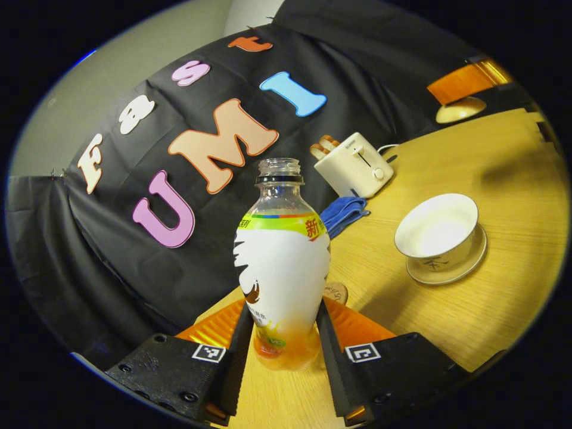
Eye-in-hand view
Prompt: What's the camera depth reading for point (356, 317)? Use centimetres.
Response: 9.4 cm

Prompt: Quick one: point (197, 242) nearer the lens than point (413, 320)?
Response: no

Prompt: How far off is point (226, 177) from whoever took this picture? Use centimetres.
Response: 65.4 cm

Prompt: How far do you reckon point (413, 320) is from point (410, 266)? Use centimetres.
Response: 5.9 cm

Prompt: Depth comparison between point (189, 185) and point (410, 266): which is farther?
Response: point (189, 185)

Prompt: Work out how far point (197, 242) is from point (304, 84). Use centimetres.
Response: 90.5 cm

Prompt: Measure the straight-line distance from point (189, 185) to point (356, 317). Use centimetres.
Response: 70.7 cm

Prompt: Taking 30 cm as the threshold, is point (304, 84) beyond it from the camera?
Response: yes

